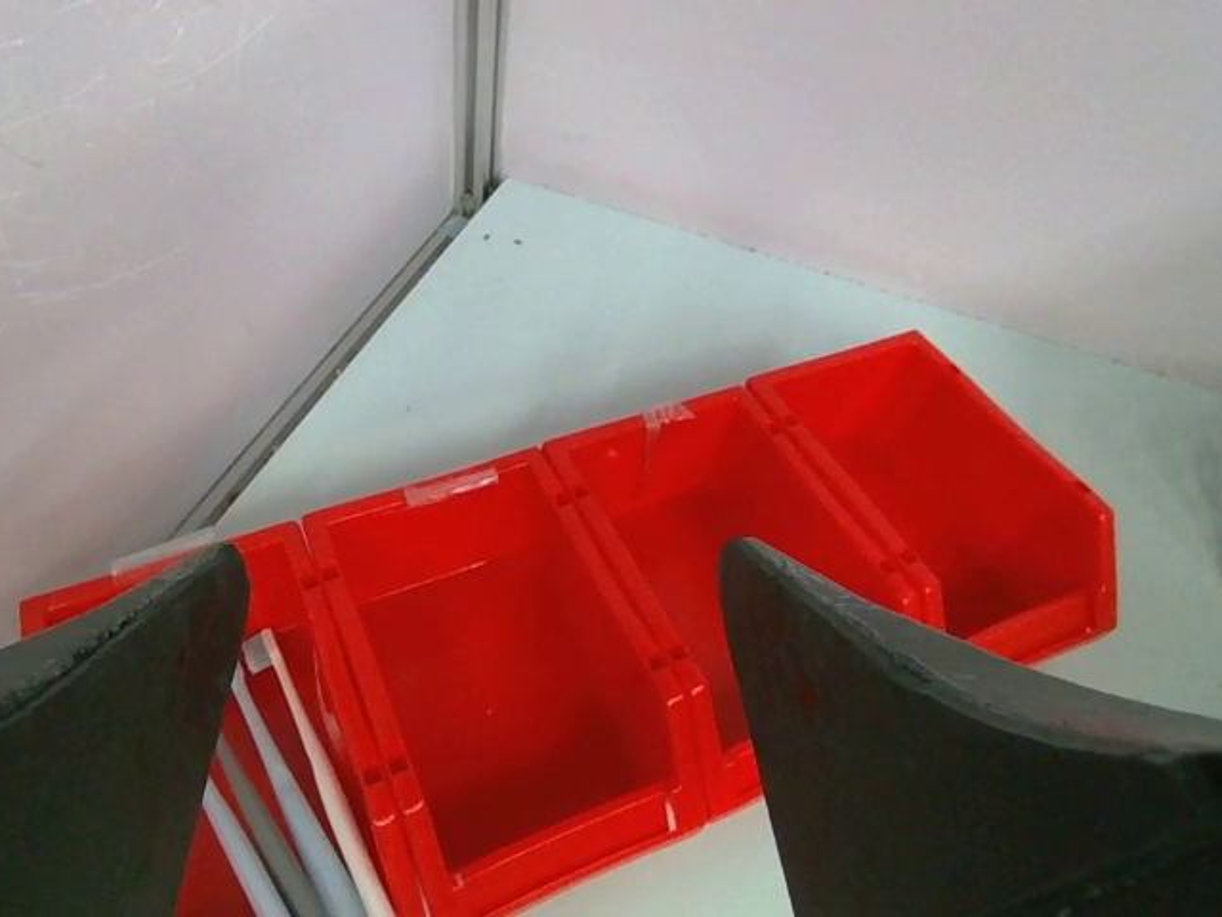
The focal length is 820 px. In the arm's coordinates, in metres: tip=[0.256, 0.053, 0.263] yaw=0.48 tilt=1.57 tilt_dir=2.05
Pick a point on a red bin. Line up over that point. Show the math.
Red bin: at (514, 631)
Where the gripper would land: (473, 872)
Error right in the picture ≈ 0.021 m
Error up in the picture ≈ 0.124 m
Picture right, in the arm's axes = (cos(yaw), sin(yaw)) = (cos(0.48), sin(0.48)) = (0.887, 0.462)
Picture up, in the arm's axes = (-sin(yaw), cos(yaw)) = (-0.462, 0.887)
Move = error right · picture right + error up · picture up = 0.021 · (0.887, 0.462) + 0.124 · (-0.462, 0.887) = (-0.039, 0.120) m
New position = tip + move = (0.256, 0.053) + (-0.039, 0.120) = (0.217, 0.173) m
Length of the move = √((-0.039)² + 0.120²) = 0.126 m
Already lined up (within 0.02 m)? 0.126 ≥ 0.02, so no
